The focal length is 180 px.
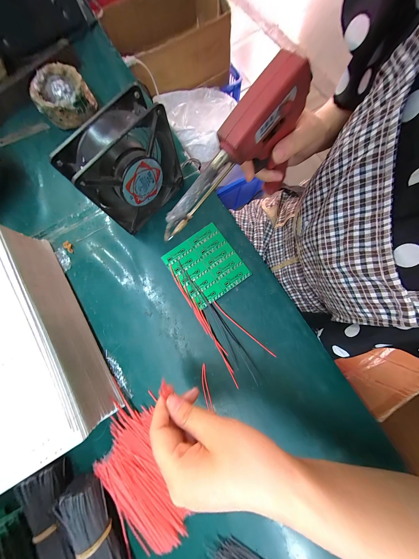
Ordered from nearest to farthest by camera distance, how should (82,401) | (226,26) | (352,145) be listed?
1. (352,145)
2. (82,401)
3. (226,26)

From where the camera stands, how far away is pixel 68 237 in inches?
10.99

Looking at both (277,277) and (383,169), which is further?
(277,277)

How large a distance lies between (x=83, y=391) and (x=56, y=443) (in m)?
0.045

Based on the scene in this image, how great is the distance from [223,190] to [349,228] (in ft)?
2.549

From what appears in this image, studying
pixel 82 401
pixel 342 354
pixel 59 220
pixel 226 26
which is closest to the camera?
pixel 82 401

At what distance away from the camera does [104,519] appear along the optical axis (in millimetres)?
206

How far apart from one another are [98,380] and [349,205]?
0.359m

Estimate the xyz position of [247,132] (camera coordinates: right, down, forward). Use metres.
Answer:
(0.031, -0.120, 0.144)

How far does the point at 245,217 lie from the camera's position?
0.395 m

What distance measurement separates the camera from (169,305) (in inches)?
10.21

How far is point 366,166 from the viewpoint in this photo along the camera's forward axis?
0.165 meters

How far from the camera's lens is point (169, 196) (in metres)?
0.282

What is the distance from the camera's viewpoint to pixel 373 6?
0.507 ft

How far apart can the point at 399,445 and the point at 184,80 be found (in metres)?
1.575

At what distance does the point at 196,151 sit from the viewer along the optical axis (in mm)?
670

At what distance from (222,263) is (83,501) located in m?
0.323

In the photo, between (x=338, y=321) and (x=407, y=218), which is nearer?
(x=407, y=218)

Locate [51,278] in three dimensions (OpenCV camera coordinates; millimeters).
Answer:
(-226, -1, 251)

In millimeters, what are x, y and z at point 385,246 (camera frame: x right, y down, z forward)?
(160, -30, 160)

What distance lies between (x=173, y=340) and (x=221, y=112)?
32.13 inches

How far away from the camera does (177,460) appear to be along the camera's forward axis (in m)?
0.129

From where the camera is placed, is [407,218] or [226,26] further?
[226,26]
